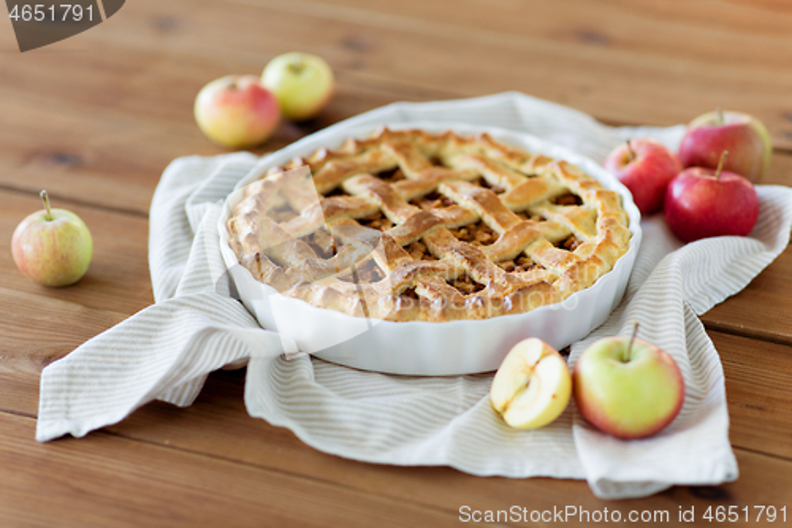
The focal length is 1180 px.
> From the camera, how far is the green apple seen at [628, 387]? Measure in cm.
69.0 centimeters from the camera.
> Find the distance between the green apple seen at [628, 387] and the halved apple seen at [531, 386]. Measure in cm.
About 5.9 centimeters.
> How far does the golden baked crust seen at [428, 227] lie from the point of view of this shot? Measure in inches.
The depth is 32.5 inches.
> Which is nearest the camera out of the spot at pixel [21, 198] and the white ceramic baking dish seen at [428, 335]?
The white ceramic baking dish seen at [428, 335] is closer to the camera.
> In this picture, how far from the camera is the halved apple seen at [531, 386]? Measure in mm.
The halved apple seen at [531, 386] sits about 713 millimeters away.
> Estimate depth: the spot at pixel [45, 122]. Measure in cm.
Looks like 107.0 centimeters.
